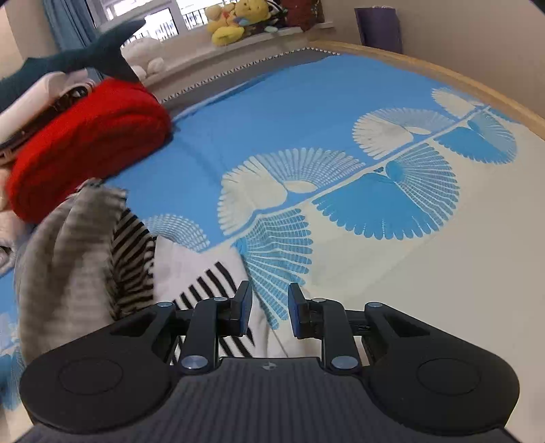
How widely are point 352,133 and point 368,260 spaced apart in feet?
0.991

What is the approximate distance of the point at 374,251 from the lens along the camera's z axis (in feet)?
0.986

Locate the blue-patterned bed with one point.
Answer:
[340,112]

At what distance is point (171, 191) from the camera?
50.1cm

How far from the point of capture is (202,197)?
458 millimetres

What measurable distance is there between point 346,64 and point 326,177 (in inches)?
25.82

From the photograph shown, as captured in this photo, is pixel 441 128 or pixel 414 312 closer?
pixel 414 312

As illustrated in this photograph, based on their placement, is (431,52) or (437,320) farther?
(431,52)

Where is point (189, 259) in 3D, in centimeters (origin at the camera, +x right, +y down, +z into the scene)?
(-11.5, 4.5, 35.7)

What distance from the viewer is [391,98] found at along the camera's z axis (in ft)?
1.788

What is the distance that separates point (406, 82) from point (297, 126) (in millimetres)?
401

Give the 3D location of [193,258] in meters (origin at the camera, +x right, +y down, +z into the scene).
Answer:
(-0.110, 0.044, 0.358)

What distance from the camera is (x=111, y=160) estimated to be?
1.997 ft

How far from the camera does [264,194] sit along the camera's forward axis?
0.417 meters

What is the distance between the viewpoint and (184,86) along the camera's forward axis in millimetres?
987

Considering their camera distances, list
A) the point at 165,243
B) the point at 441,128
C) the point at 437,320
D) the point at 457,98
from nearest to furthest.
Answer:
the point at 437,320
the point at 165,243
the point at 441,128
the point at 457,98

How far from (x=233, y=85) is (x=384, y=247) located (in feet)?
2.730

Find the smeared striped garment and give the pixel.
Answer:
[68, 258]

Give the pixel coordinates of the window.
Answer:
[149, 20]

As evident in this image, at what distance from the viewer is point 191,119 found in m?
0.738
